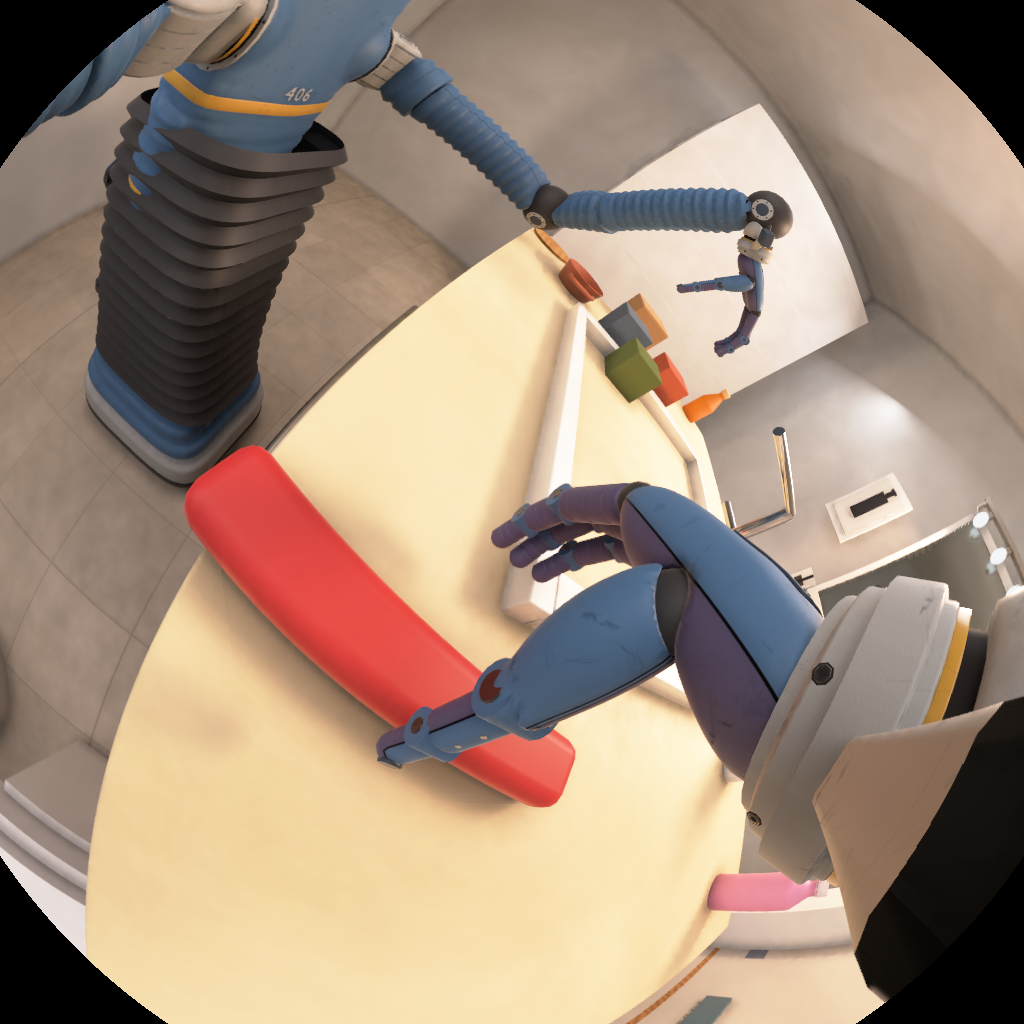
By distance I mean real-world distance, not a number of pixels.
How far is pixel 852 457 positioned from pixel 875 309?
5.194 ft

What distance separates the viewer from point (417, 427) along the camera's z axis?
0.890ft

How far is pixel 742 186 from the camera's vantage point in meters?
1.128

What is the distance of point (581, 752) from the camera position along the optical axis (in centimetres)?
26.1

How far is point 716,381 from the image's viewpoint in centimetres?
207.5

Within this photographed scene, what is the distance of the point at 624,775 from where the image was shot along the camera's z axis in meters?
0.285

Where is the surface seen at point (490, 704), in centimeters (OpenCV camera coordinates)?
(-0.6, 5.5, 9.6)

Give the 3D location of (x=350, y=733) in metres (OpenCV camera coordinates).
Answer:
(-0.084, 0.115, 0.156)

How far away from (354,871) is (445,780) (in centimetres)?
8.1

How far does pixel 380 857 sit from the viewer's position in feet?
0.424

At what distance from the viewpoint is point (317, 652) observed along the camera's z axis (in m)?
0.140

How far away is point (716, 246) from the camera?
1.444 meters

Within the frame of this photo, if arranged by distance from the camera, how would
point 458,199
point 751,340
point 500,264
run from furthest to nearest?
point 458,199
point 751,340
point 500,264

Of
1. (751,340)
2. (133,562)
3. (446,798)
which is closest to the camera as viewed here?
(446,798)

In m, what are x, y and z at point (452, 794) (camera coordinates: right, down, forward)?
(-0.036, 0.170, 0.177)

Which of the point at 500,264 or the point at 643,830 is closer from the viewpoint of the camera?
the point at 643,830

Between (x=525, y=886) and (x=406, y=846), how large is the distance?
0.110 meters

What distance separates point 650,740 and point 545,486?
11.73 inches

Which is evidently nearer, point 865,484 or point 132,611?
point 132,611

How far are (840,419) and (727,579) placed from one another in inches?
101.03

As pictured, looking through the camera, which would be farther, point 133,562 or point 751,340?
point 751,340

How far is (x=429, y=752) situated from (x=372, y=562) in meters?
0.123

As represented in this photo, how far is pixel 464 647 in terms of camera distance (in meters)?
0.229
